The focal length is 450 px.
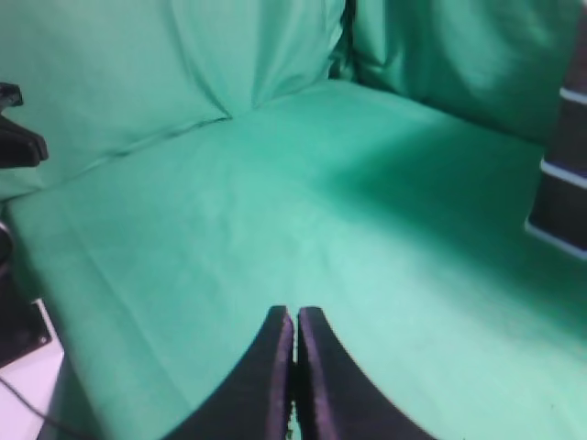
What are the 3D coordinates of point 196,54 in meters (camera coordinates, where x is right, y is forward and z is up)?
(-0.188, 0.860, 0.283)

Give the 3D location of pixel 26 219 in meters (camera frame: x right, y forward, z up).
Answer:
(-0.435, 0.733, -0.026)

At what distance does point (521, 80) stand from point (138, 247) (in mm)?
685

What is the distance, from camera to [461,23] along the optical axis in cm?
83.2

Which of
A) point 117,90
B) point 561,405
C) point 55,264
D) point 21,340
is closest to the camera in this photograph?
point 561,405

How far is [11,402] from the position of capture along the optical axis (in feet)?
1.53

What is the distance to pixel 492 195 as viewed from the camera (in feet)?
2.20

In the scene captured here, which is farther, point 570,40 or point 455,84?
point 455,84

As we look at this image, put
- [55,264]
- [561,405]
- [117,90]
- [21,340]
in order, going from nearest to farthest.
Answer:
1. [561,405]
2. [21,340]
3. [55,264]
4. [117,90]

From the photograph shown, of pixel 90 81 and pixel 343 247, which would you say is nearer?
pixel 343 247

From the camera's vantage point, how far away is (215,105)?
939mm

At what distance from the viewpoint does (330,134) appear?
881 mm

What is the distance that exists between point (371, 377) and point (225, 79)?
26.60 inches

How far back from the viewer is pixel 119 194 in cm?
76.6

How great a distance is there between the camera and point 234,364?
0.47 m

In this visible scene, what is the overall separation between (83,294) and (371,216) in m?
0.40

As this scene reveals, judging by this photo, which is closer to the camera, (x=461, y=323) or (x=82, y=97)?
(x=461, y=323)

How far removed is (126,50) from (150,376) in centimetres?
55.4

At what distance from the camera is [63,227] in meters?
0.70

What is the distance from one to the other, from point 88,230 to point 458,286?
53.5cm

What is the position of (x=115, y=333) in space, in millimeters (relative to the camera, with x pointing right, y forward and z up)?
(-208, 523, -150)

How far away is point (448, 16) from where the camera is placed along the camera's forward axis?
84.4 cm

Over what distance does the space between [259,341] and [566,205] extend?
0.56m
